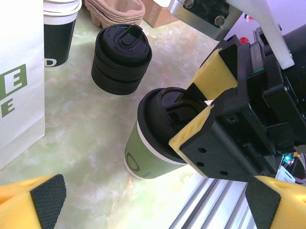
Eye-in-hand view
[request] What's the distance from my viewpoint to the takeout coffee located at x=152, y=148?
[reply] Depth: 17.7 cm.
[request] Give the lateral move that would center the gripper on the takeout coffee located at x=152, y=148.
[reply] 0.3 cm left, more or less.
